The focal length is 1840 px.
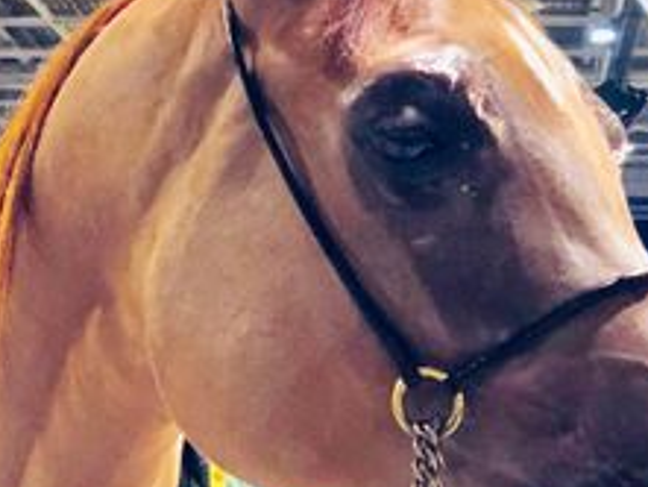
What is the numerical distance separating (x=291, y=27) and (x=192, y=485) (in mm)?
520

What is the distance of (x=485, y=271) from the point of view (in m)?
1.14

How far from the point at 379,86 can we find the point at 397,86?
1cm

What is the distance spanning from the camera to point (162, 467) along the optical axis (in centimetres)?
147

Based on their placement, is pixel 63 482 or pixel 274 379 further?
pixel 63 482

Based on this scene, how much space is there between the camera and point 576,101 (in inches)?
48.2

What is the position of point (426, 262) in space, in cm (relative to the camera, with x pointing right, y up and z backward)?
(6, -1, -115)

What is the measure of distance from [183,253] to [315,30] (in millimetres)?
180

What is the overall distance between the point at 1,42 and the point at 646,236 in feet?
24.1

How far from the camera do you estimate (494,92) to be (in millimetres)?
1167

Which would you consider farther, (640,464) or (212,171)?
(212,171)

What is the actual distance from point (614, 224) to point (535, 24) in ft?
0.67

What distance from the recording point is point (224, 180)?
4.19ft

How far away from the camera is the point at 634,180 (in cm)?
2082

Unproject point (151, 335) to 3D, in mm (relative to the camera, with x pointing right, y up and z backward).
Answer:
(-121, -65, -1295)

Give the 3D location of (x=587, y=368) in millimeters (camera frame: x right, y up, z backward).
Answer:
(157, -74, -1099)

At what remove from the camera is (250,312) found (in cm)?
122

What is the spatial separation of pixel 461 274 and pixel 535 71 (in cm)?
15

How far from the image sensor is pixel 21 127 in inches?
59.7

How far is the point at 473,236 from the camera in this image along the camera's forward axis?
1142 millimetres

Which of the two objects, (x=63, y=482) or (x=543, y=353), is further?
(x=63, y=482)
